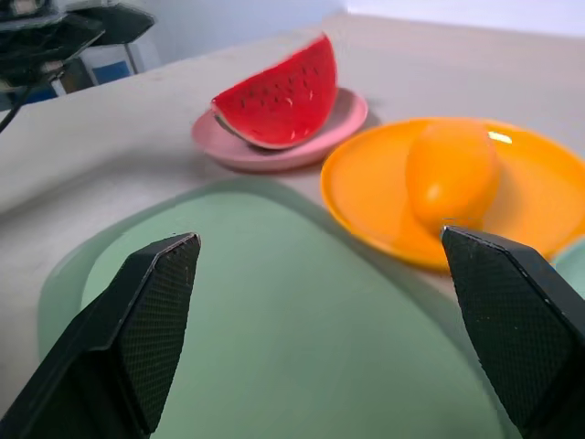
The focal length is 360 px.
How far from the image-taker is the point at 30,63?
25.2 centimetres

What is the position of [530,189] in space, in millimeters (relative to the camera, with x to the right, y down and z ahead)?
(177, -21, 261)

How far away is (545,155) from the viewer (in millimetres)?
279

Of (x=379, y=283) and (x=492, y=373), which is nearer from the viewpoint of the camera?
(x=492, y=373)

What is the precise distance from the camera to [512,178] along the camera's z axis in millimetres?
273

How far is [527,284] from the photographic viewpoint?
0.217ft

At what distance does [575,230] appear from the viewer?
0.216 metres

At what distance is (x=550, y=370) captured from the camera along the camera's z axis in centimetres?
6.1

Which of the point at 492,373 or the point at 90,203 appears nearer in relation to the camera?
the point at 492,373

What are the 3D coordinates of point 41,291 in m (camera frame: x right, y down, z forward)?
(-0.177, 0.052, 0.257)

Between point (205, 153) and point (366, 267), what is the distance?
0.713 ft

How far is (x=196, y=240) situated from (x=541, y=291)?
78 millimetres

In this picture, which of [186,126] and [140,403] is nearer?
[140,403]

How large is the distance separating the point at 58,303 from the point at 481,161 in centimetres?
29.4

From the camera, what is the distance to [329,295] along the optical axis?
215 millimetres

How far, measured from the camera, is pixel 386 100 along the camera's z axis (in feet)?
1.399

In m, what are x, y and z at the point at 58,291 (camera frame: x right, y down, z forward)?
(-0.162, 0.051, 0.254)

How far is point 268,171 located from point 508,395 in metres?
0.281

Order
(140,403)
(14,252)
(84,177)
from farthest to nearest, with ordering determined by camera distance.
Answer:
(84,177) → (14,252) → (140,403)

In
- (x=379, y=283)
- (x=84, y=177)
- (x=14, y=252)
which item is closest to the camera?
(x=379, y=283)

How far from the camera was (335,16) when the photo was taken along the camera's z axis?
0.839 meters

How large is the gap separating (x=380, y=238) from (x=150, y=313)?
7.74 inches

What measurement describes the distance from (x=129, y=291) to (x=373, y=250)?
19.3 centimetres
